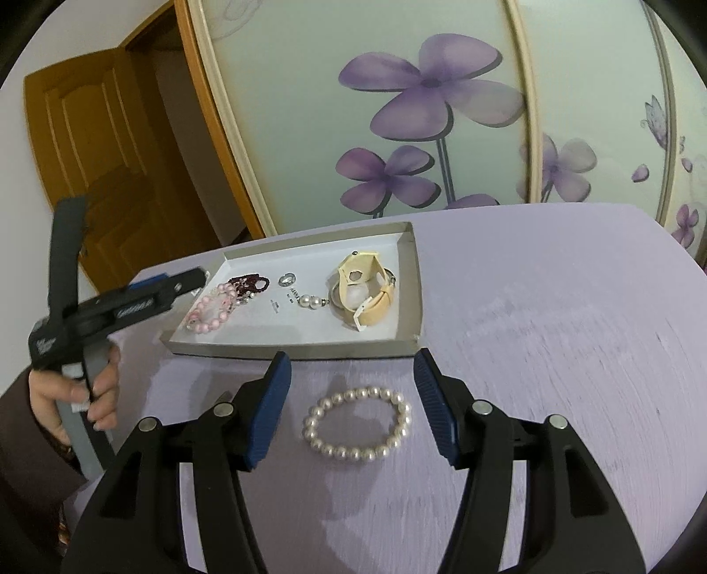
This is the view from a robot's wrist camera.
Is the lilac tablecloth at <553, 353> farther from the camera than the spot at <191, 217>, or is it the other way around? Answer: The spot at <191, 217>.
Is the jewelry tray at <309, 351> farther from the camera than the spot at <469, 437>, or is it the other way around? Answer: The jewelry tray at <309, 351>.
Is the spot at <154, 250> farther from the camera than the spot at <251, 110>, or is it the other way around? Answer: The spot at <154, 250>.
Is the spot at <338, 399> farther from the camera than the spot at <280, 286>, or is it the other way around? Answer: The spot at <280, 286>.
